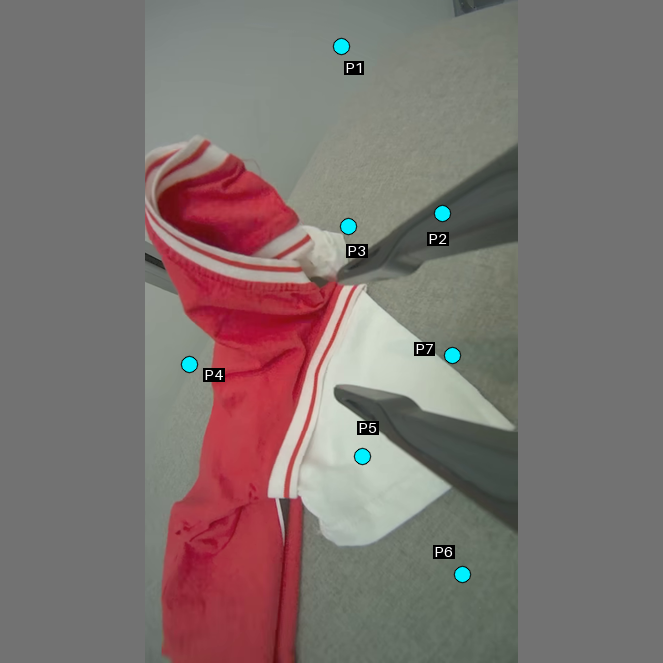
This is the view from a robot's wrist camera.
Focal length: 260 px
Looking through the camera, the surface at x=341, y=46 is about 50 cm away.
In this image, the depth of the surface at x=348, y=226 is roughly 23 cm.
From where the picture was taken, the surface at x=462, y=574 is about 12 cm away.
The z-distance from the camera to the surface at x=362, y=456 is 15 cm.
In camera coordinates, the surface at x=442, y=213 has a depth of 7 cm.
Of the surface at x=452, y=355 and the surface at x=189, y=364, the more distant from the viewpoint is the surface at x=189, y=364.
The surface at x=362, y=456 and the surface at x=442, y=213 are 14 cm apart.
